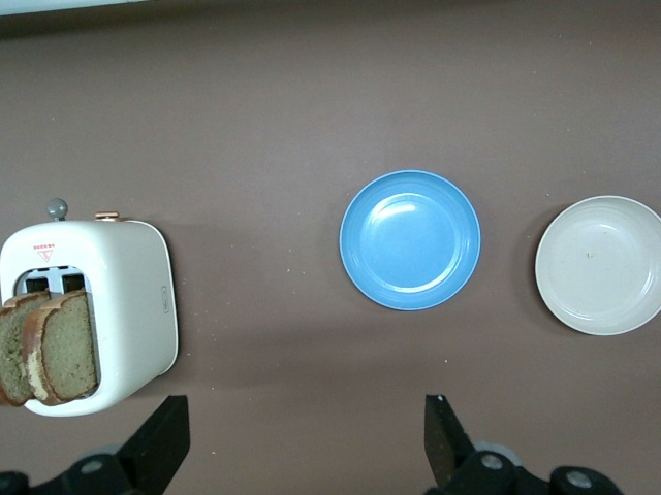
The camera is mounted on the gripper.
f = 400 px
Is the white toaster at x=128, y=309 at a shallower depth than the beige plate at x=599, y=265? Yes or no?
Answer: Yes.
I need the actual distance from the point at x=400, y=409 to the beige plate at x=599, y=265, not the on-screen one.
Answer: Looks like 359 mm.
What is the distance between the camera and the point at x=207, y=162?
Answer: I'd estimate 593 mm.
